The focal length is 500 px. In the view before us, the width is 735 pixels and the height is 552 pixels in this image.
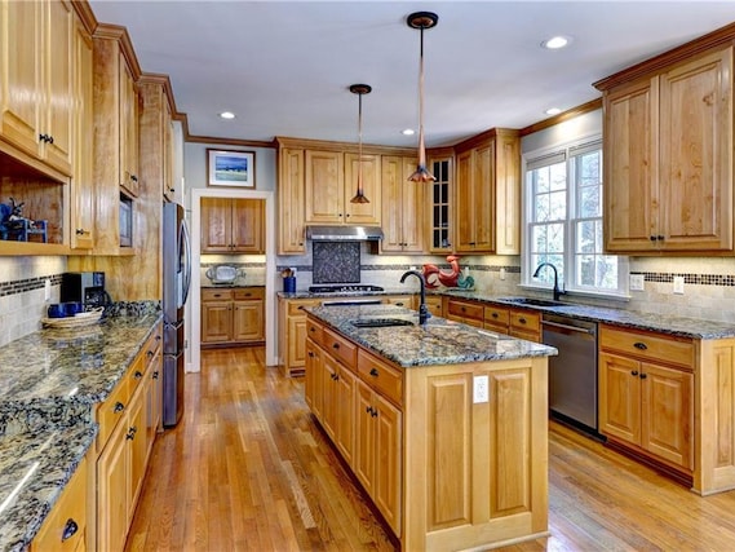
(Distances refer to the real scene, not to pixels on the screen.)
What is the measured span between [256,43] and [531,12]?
1614mm

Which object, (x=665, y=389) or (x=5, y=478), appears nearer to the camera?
(x=5, y=478)

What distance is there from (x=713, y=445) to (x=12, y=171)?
3.65 meters

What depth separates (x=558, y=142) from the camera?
15.2 ft

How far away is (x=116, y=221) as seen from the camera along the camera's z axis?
2967mm

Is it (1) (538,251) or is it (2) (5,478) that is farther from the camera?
(1) (538,251)

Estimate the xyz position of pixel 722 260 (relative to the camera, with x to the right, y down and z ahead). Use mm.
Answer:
(2273, -99, 3167)

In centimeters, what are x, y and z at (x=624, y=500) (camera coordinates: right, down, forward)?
(137, 120, 265)

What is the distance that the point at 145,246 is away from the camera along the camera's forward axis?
143 inches

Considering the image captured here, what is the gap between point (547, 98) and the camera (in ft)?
13.5

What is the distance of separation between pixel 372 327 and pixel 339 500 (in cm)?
95

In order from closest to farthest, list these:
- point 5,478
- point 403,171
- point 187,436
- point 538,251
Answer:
point 5,478 → point 187,436 → point 538,251 → point 403,171

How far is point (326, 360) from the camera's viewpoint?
3.35 m

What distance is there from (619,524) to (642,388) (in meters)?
0.95

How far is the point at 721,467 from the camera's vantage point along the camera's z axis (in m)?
2.74

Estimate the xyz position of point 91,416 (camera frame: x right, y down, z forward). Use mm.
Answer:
(-883, 450, 1594)

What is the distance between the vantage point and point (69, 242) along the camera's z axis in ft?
7.78

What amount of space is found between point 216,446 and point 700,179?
3.55 meters

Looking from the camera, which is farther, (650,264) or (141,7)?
(650,264)

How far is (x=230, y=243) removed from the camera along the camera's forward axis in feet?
24.7

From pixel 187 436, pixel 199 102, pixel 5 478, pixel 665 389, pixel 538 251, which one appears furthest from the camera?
pixel 538 251

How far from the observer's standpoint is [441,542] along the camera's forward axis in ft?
6.98

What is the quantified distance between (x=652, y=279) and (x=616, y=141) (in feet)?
3.47
